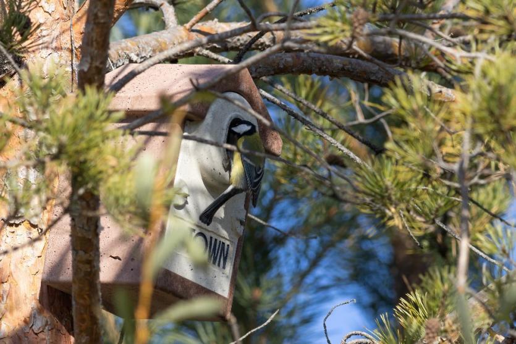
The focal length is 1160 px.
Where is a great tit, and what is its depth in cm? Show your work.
Pixel: (240, 167)
Edge pixels: (207, 225), (253, 125)
Apparent size = sqrt((253 - 207)**2 + (225 - 125)**2) = 110 px
Actual size ~ 13.8 cm
Depth = focal length * actual size / apparent size = 1160 * 13.8 / 110 = 145.5 cm
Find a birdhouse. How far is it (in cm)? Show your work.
Pixel: (188, 177)
Edge pixels: (120, 314), (218, 66)
Apparent size = sqrt((218 - 120)**2 + (314 - 66)**2) = 267 px
Actual size ~ 32.4 cm
Depth = focal length * actual size / apparent size = 1160 * 32.4 / 267 = 140.8 cm
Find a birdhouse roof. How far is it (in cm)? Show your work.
Pixel: (181, 87)
Edge pixels: (105, 78), (266, 108)
Apparent size = sqrt((266 - 105)**2 + (108 - 78)**2) = 164 px
Actual size ~ 20.1 cm
Depth = focal length * actual size / apparent size = 1160 * 20.1 / 164 = 142.2 cm
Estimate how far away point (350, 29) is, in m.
1.106
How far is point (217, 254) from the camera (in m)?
1.440
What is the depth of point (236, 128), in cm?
145.6
